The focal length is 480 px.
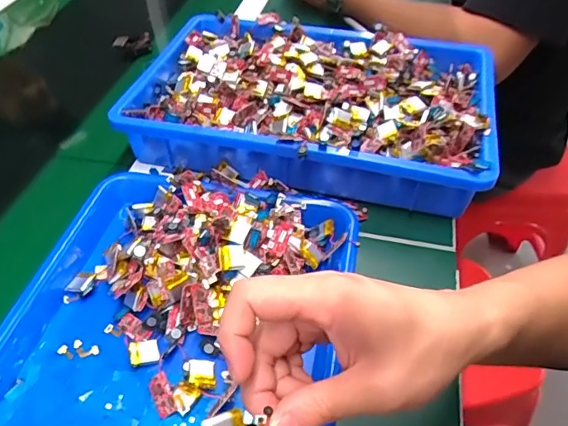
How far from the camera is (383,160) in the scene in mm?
431

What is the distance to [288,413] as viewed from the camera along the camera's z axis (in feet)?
0.744

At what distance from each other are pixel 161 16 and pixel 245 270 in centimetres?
115.7

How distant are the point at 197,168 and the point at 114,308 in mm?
193

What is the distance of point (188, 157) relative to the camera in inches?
19.79

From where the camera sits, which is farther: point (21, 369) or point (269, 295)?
point (21, 369)

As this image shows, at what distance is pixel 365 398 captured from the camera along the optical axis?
222 mm

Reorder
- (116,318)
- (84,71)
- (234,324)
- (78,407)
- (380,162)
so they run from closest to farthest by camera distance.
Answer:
1. (234,324)
2. (78,407)
3. (116,318)
4. (380,162)
5. (84,71)

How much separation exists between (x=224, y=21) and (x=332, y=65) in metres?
0.157

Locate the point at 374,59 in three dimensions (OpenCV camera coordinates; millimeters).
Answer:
(102, -174, 566)

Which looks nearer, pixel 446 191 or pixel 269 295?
pixel 269 295

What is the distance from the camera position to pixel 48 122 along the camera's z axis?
1316 millimetres

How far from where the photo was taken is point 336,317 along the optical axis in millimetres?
221

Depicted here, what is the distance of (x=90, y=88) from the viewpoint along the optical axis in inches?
48.81

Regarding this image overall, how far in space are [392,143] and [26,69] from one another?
107.4cm

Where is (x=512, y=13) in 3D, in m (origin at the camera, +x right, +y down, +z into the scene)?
(0.272, -0.237, 0.601)

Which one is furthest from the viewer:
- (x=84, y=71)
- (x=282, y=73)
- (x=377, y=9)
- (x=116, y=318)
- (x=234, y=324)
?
(x=84, y=71)

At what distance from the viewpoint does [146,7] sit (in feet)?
4.164

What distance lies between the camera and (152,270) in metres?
0.377

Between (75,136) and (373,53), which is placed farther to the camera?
(75,136)

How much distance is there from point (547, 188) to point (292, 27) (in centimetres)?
61.6

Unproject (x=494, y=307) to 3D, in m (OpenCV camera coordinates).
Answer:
(0.115, 0.052, 0.265)

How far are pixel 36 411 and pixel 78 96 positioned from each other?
109.5 cm
